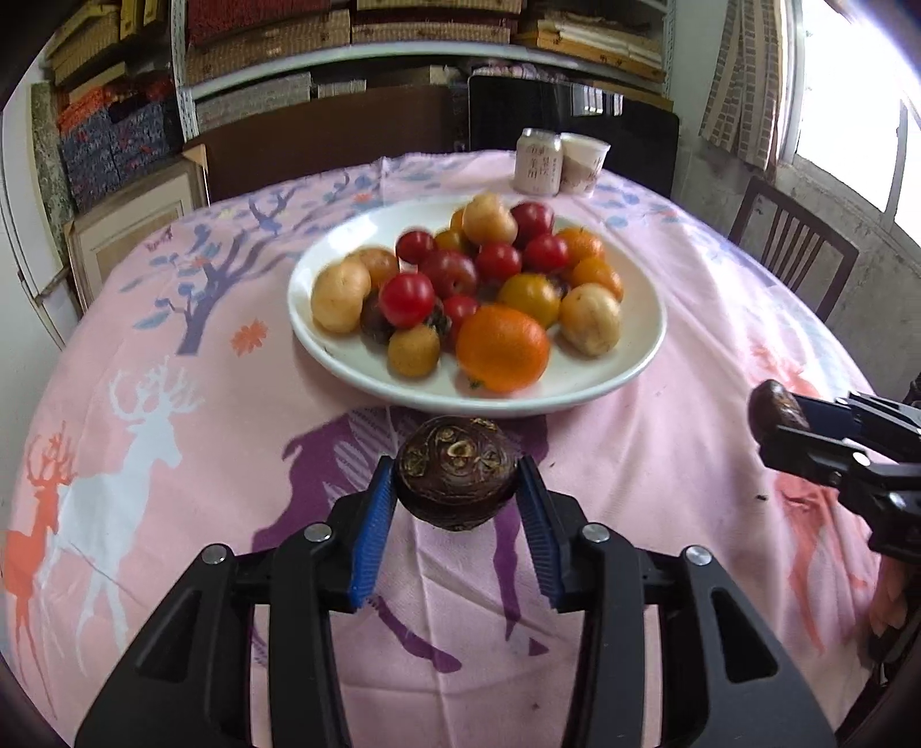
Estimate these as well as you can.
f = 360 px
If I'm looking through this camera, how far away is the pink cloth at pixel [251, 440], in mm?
The pink cloth at pixel [251, 440] sits about 172 mm away.
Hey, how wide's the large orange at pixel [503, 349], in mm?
I'd estimate 45 mm.
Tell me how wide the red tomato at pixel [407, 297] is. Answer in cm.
roughly 2.8 cm
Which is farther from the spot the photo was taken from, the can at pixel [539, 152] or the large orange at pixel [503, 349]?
Probably the can.
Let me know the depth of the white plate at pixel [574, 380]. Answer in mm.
That's 193 mm.
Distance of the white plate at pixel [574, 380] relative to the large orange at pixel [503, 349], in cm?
Somewhere around 5.7 cm.
